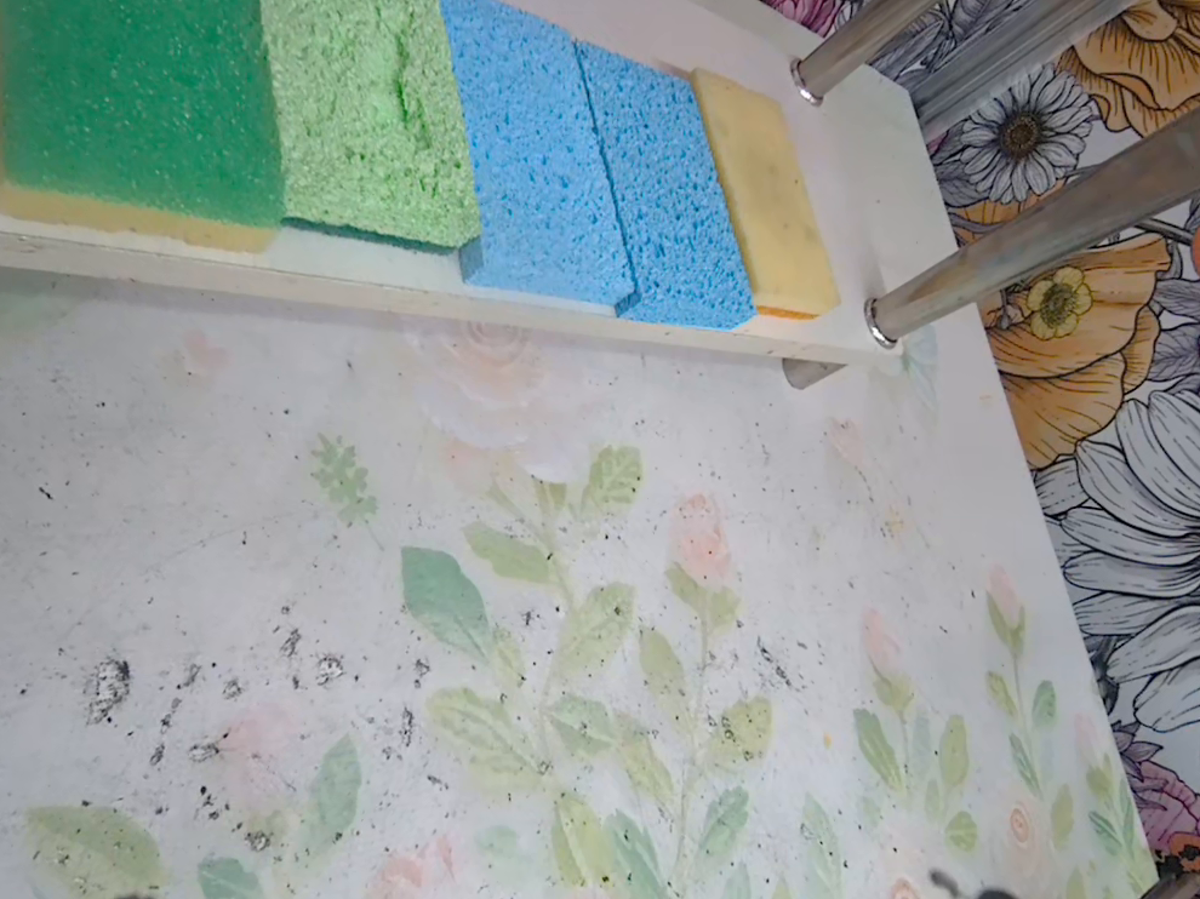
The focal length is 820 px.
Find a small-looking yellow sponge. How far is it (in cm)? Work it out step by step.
Location: (759, 172)
Opposite edges: (734, 81), (802, 318)
Size in pixels = sqrt((802 - 734)^2 + (318 - 81)^2) = 247 px
Real size ≈ 12.0 cm
Distance = focal length * real size / size in pixels = 820 * 12.0 / 247 = 39.8 cm
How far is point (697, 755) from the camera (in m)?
0.39
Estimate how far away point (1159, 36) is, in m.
0.73
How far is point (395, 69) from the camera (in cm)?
28.6
